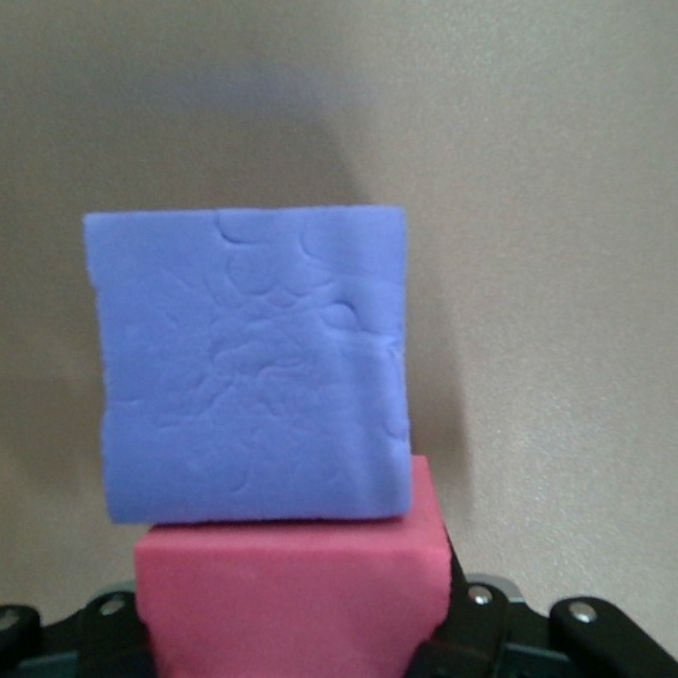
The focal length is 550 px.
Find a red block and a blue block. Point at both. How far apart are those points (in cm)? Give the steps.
Red block: pixel (239, 599), depth ≈ 10.3 cm
Blue block: pixel (252, 324), depth ≈ 10.1 cm
Gap across the image ≈ 5.2 cm
Depth gap = 10.3 - 10.1 = 0.2 cm
Total distance = √(gap across the image² + depth gap²) = √(5.2² + 0.2²) = 5.2 cm
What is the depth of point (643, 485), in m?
0.16
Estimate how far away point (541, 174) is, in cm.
15.3
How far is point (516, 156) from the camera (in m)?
0.15
